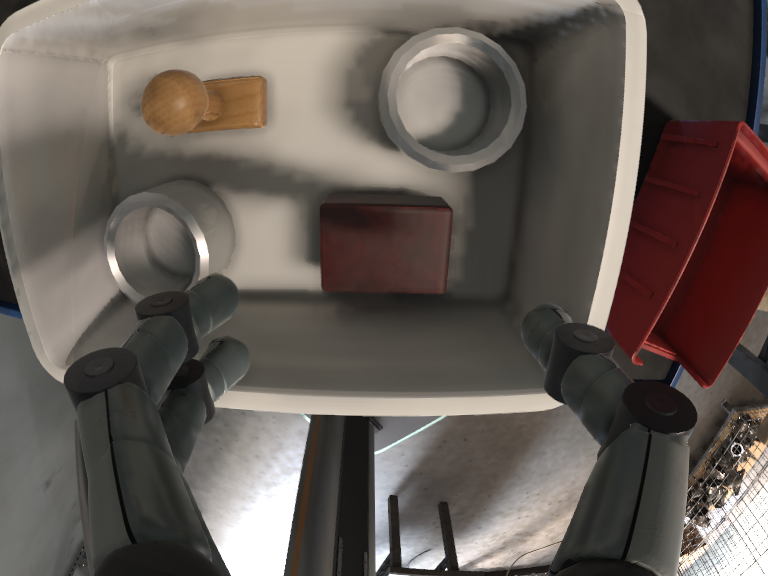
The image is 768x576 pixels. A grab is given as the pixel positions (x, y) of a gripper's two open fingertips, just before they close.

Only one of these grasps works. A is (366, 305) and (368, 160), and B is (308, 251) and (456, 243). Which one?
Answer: B

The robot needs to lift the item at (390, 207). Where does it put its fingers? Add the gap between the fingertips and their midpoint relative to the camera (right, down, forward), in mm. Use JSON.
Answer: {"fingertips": [[309, 228], [455, 243]], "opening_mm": 88, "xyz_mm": [0, -31, 233]}

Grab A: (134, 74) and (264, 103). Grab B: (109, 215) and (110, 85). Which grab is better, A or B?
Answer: A

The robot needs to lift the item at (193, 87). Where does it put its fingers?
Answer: [[181, 156], [199, 53]]

